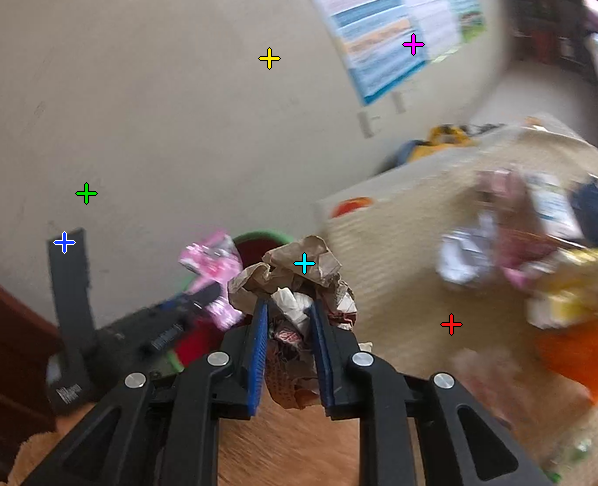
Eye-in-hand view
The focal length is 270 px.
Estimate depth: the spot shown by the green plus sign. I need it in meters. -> 0.411 m
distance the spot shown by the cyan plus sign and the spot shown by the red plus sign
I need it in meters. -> 0.206 m
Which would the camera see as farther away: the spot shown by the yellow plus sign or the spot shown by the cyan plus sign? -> the spot shown by the yellow plus sign
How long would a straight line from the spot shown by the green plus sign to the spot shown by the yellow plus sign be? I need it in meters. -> 0.484 m
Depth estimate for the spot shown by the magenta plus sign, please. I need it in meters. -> 0.674 m
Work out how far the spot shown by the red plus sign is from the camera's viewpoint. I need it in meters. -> 0.238 m
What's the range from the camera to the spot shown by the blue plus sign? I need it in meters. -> 0.117 m
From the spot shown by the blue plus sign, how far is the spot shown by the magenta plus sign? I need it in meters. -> 1.031 m
